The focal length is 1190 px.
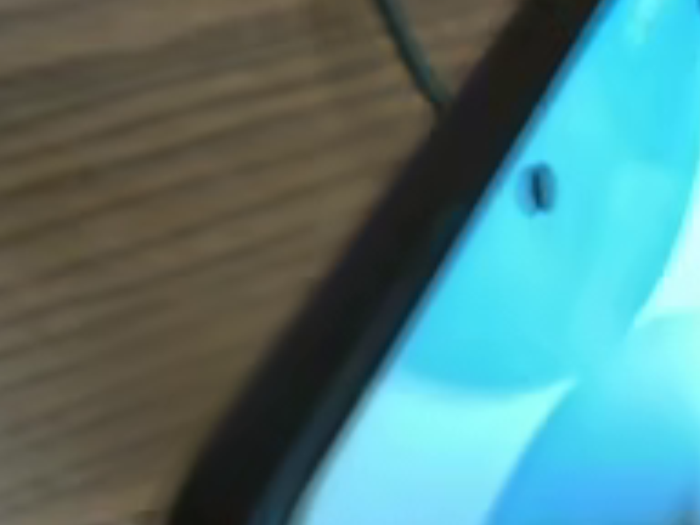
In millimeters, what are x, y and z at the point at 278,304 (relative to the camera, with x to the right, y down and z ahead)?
(-16, 10, 294)

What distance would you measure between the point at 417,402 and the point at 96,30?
18.0 centimetres

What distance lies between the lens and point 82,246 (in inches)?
10.15

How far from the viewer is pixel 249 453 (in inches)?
3.14

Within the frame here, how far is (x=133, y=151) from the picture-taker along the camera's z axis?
25.8 cm

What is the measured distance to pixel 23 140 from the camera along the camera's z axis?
24.3 centimetres

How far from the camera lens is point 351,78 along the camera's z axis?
287 millimetres

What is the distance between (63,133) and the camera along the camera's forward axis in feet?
0.81

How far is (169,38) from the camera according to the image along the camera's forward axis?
254 millimetres

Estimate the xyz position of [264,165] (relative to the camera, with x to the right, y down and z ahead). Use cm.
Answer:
(-1.8, -2.2, 27.9)

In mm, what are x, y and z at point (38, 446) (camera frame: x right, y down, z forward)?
(-64, 39, 266)

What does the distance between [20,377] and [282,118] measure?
0.259 ft

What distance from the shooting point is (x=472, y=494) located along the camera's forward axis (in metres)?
0.09

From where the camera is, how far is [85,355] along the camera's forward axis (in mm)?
266
